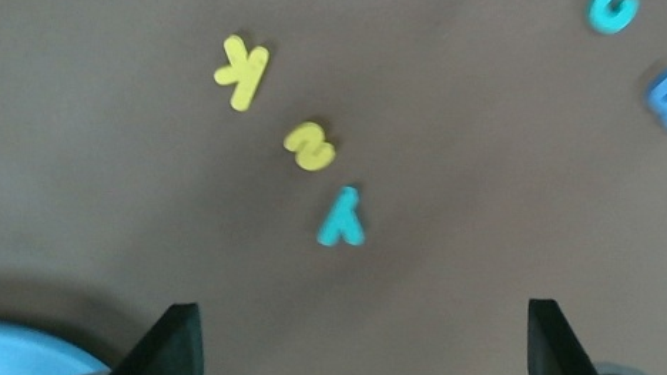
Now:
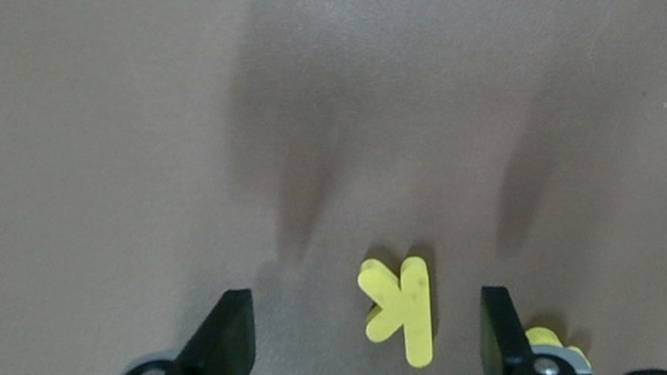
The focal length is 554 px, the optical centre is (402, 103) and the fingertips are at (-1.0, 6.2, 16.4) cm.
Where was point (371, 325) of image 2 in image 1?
[219, 72]
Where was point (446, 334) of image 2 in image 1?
[262, 102]
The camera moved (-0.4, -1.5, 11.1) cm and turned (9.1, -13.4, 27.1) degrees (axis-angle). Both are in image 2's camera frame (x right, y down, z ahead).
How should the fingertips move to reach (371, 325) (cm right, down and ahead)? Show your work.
Same point in image 1: (219, 72)
Lens distortion: small
Corrected for the turn = (219, 72) rotated by (-9.1, 13.4, -27.1) degrees = (375, 211)
Parallax in y = 211 - 325 = -114 px
Pixels from centre = 211 - 103 = 108 px
Depth = (focal length · move down - pixels from centre · move ahead) / parallax = (554 · (-1.5) - 108 · 11.1) / (-114) = (-831 - 1198.8) / (-114) = -2029.8 / (-114) = 17.8 cm
Right of the camera = (x - centre x) · depth / focal length = (371 - 402) · 17.8 / 554 = -1.0 cm
Down from the camera = (y - centre y) · depth / focal length = (325 - 103) · 17.8 / 554 = 7.1 cm
From the fingertips = (right, down, depth) - fingertips = (-1.0, 7.1, 17.8) - (-1.0, 6.2, 16.4) = (0.0, 0.9, 1.4) cm
Would closing now pinch that exact spot? maybe
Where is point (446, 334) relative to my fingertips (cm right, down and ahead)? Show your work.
Same point in image 1: (262, 102)
Lens distortion: small
Corrected for the turn = (262, 102) rotated by (-9.1, 13.4, -27.1) degrees = (424, 220)
Parallax in y = 220 - 334 = -114 px
Pixels from centre = 220 - 103 = 117 px
Depth = (focal length · move down - pixels from centre · move ahead) / parallax = (554 · (-1.5) - 117 · 11.1) / (-114) = (-831 - 1298.7) / (-114) = -2129.7 / (-114) = 18.7 cm
Right of the camera = (x - centre x) · depth / focal length = (446 - 402) · 18.7 / 554 = 1.5 cm
Down from the camera = (y - centre y) · depth / focal length = (334 - 103) · 18.7 / 554 = 7.8 cm
From the fingertips = (right, down, depth) - fingertips = (1.5, 7.8, 18.7) - (-1.0, 6.2, 16.4) = (2.5, 1.6, 2.3) cm
Would closing now pinch that exact spot? no
